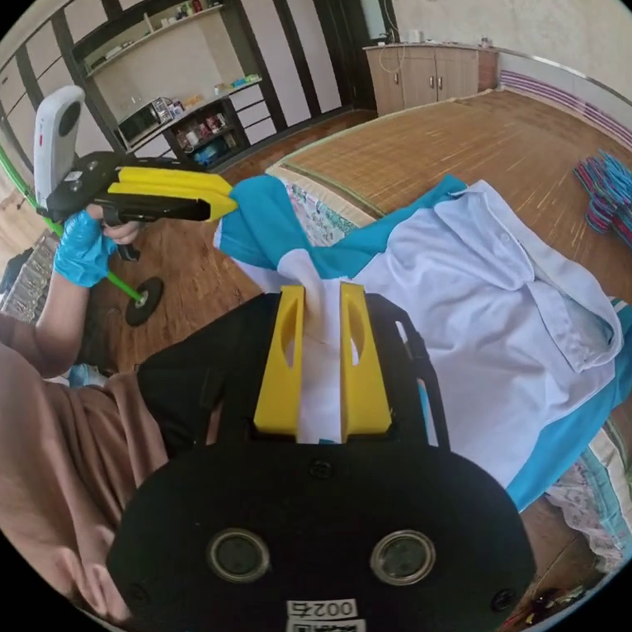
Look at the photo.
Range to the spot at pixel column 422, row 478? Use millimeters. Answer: The depth is 45 mm.
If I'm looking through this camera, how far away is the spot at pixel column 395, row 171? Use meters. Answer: It's roughly 0.502 m from the lens.
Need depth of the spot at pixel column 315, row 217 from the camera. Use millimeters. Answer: Somewhere near 600 mm.
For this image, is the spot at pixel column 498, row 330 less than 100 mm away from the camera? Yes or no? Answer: No.
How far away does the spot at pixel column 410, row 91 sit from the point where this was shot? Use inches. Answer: Depth: 51.5 in.
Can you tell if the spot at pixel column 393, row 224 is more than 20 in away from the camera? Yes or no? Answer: No.
